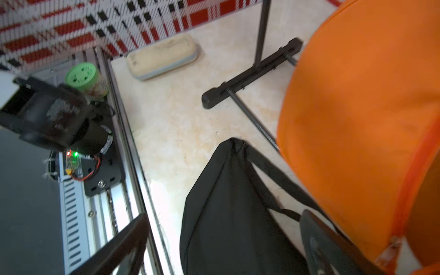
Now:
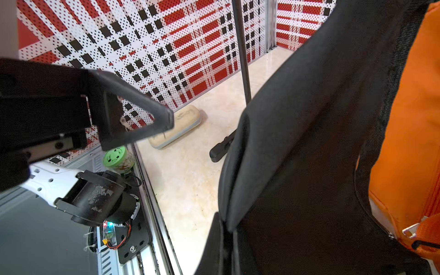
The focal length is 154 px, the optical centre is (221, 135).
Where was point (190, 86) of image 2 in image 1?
[188, 11]
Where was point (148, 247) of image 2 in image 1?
[119, 185]
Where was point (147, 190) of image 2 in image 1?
[123, 125]
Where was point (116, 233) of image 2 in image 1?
[83, 165]
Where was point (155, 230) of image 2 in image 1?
[129, 170]
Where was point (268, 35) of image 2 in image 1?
out of view
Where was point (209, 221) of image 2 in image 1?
[192, 169]
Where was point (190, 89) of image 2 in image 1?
[186, 15]
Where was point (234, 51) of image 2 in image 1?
out of view
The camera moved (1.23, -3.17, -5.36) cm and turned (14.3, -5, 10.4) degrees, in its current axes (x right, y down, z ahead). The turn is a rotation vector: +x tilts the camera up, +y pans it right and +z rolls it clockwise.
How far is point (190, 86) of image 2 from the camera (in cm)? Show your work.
In image 1: (188, 11)
Lens distortion: small, but non-square pixels can throw off triangulation
Depth ≈ 64.8 cm
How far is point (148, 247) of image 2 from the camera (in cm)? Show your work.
In image 1: (119, 185)
Lens distortion: small, but non-square pixels can throw off triangulation
Depth ≈ 33.5 cm
